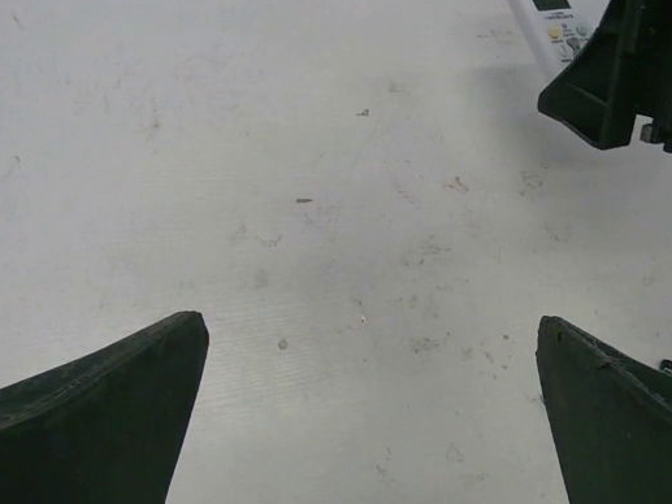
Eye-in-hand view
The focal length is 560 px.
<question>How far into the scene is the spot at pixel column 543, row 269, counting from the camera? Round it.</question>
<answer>44 cm</answer>
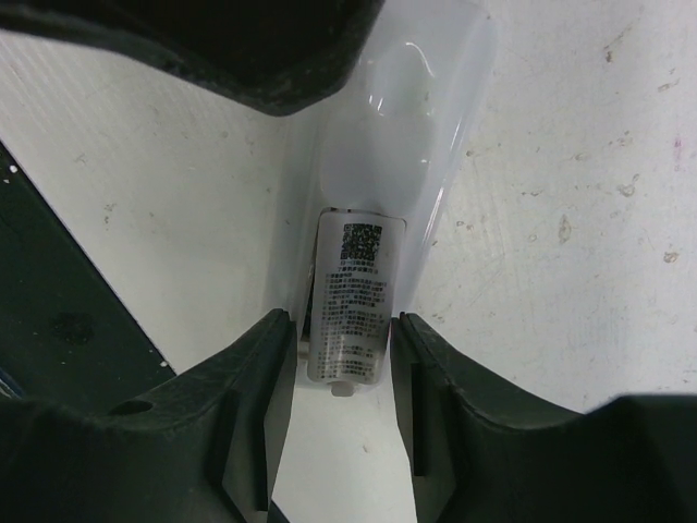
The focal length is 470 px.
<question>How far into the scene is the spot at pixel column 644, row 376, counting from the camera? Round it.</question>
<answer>20 cm</answer>
